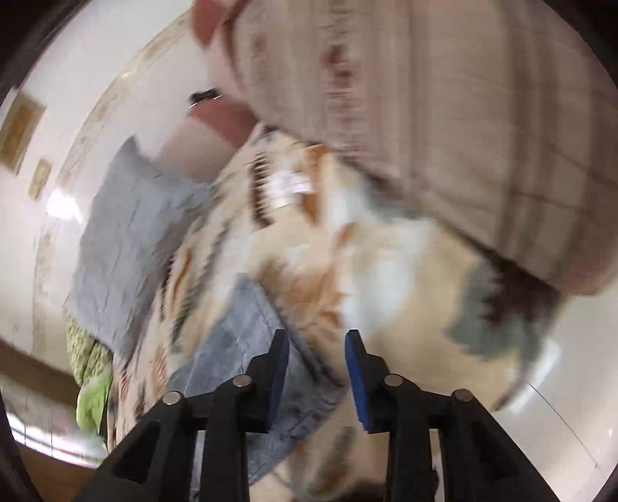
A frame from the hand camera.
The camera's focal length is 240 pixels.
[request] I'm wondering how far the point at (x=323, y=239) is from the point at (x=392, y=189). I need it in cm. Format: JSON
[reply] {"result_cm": 8.3}
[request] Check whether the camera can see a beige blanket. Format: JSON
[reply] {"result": true}
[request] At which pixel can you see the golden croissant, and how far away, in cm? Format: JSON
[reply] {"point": null, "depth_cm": null}
